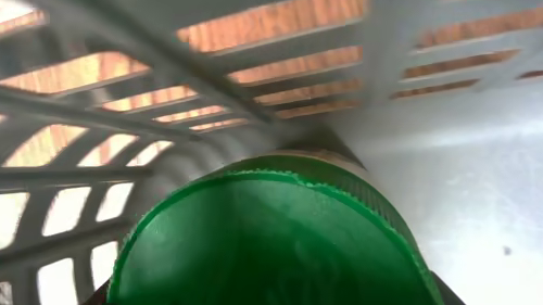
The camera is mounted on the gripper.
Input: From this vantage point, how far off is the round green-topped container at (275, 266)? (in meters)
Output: 0.065
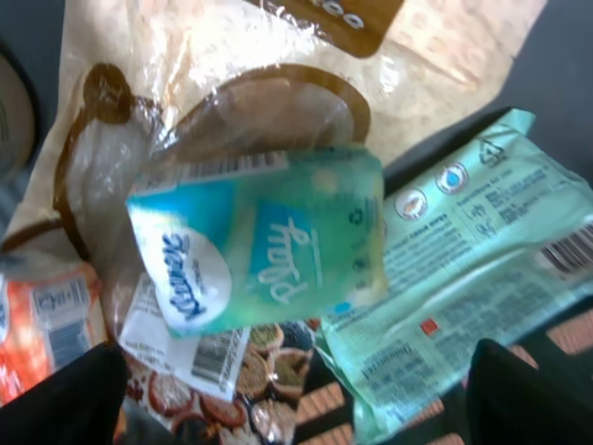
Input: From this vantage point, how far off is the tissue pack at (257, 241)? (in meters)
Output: 0.117
